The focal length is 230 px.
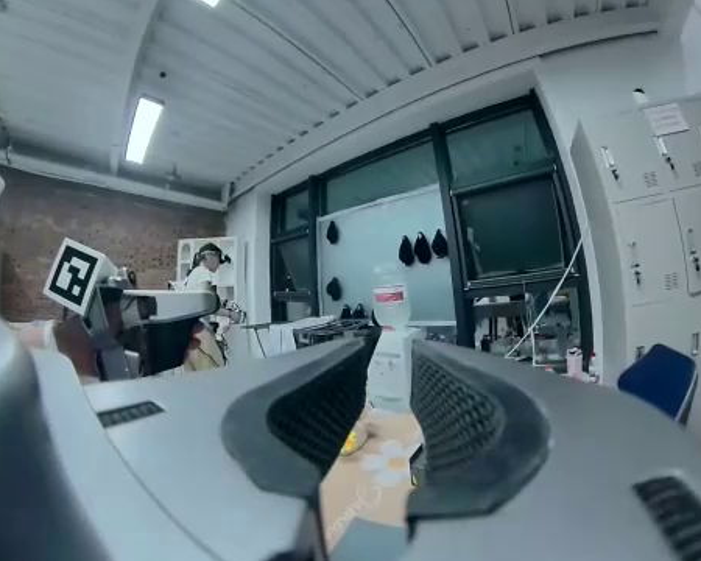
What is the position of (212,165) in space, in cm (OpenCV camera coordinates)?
(-209.5, -156.4, 304.4)

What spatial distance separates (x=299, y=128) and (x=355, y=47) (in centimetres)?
122.2

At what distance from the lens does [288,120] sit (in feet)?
7.09

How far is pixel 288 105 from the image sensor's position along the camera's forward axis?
75.09 inches

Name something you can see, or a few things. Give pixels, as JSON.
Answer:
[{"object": "water bottle", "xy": [391, 299]}]

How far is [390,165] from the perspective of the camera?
2.27m

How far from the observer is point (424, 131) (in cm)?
187.9

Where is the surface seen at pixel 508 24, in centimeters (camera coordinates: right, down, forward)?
(106.4, -177.6, 79.8)

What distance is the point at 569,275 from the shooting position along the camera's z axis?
3.925ft

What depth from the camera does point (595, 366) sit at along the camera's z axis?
3.203 ft

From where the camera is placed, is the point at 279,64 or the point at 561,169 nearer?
the point at 561,169

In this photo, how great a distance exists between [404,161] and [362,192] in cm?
60.9

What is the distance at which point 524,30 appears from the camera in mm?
803

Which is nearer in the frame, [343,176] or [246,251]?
[343,176]

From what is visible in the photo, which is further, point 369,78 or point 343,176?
point 343,176

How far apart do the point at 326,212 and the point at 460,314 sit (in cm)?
201.5

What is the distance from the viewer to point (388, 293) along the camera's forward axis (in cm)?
160.5

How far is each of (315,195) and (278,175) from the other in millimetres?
613
